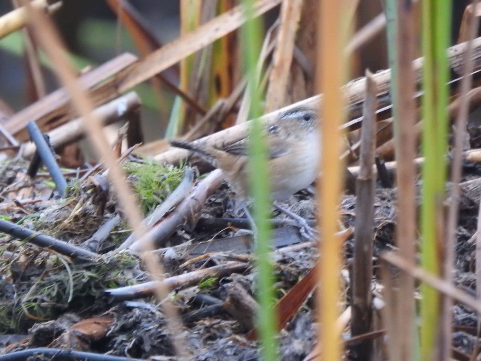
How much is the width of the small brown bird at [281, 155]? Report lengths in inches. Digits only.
2.2
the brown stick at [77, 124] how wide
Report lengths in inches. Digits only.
0.6
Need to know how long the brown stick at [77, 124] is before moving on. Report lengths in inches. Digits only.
4.5
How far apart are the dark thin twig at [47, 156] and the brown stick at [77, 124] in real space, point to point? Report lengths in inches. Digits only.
5.4
